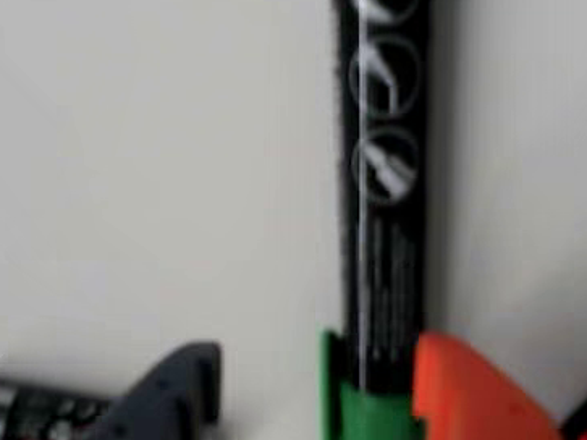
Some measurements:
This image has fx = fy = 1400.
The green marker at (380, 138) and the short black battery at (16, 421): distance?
8 cm
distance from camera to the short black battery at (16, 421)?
23 cm
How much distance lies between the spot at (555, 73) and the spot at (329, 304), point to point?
5 cm
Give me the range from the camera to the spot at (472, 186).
22 cm
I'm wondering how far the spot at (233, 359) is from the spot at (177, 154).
4 cm
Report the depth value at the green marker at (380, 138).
20 cm
